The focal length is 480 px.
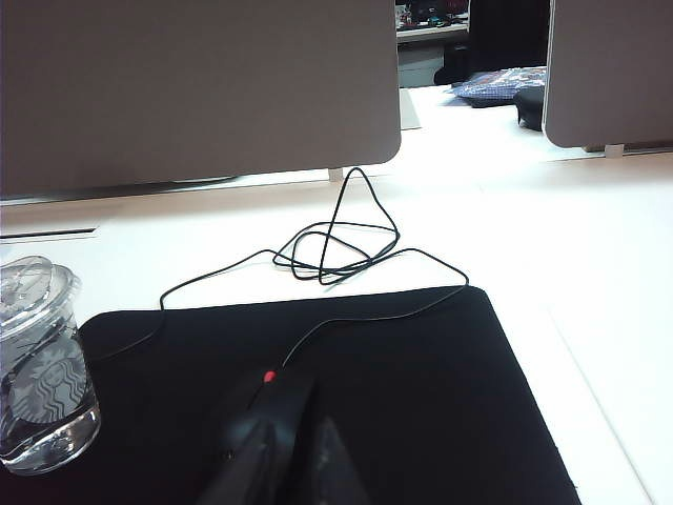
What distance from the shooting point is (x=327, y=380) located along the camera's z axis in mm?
337

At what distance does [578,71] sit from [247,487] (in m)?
0.716

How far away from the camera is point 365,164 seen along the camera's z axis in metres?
0.723

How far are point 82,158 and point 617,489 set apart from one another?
0.777m

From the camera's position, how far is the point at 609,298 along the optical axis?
397 mm

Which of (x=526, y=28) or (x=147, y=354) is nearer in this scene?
(x=147, y=354)

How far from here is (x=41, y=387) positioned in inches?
10.59

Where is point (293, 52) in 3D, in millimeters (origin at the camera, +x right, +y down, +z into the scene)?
(-65, -268, 646)

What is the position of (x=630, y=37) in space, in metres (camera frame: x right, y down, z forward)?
(0.373, -0.277, 0.621)

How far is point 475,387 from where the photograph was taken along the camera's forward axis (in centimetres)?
31.7

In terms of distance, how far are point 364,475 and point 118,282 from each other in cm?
36.4

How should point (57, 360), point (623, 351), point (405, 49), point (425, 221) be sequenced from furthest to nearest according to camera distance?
point (405, 49) → point (425, 221) → point (623, 351) → point (57, 360)

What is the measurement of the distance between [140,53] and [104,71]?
6.1cm

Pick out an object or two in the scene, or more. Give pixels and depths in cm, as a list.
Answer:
- cup (42,368): 26.7 cm

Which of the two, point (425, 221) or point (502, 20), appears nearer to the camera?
point (425, 221)

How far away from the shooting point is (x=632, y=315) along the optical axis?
0.374m

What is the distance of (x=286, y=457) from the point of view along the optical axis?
25.7 centimetres

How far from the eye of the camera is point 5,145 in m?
0.734
